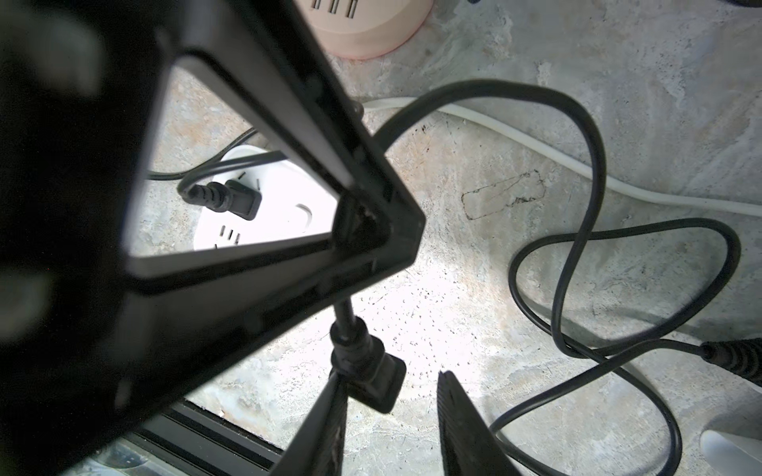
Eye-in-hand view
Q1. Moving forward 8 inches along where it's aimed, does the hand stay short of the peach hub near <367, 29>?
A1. nope

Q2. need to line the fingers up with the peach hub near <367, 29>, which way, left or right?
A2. left

